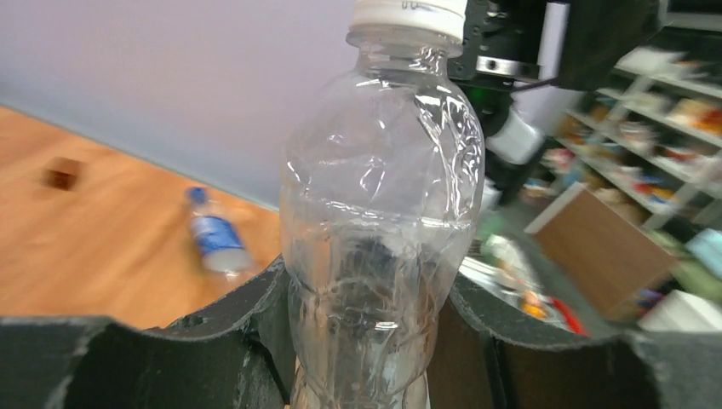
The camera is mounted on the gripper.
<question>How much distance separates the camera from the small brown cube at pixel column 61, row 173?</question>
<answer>20.6 inches or so.</answer>
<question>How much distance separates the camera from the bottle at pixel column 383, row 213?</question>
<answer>3.3 inches or so.</answer>
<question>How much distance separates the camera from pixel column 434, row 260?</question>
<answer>3.4 inches or so.</answer>
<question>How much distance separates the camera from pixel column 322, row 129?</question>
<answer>3.6 inches or so.</answer>
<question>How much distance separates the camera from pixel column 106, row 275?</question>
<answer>17.6 inches or so.</answer>
